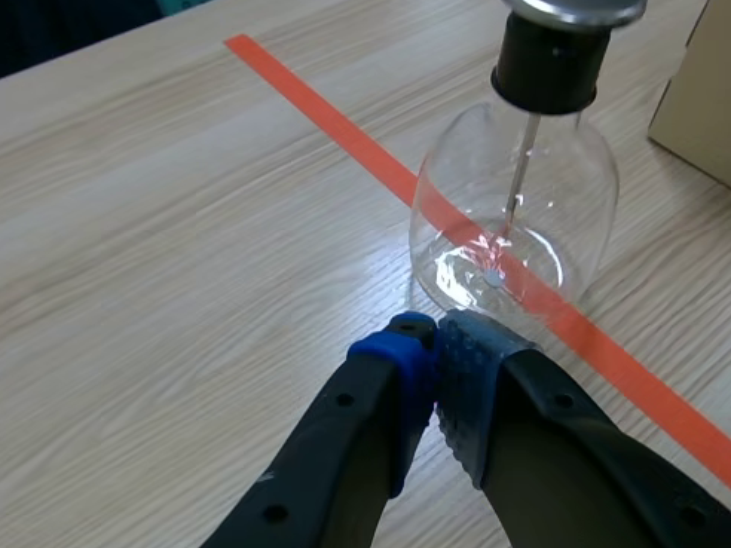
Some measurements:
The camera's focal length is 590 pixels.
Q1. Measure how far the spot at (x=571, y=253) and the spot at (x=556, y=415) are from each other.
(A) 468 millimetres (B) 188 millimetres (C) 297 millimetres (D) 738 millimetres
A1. (B) 188 millimetres

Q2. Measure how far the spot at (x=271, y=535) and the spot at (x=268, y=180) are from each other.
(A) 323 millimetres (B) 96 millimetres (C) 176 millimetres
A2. (A) 323 millimetres

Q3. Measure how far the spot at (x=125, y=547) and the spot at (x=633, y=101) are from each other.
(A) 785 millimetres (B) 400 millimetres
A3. (B) 400 millimetres

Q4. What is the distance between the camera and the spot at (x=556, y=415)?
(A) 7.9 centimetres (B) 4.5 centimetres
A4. (A) 7.9 centimetres

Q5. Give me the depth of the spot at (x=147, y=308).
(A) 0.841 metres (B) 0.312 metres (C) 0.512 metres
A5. (B) 0.312 metres

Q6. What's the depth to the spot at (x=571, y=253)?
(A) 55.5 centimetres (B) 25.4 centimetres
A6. (B) 25.4 centimetres

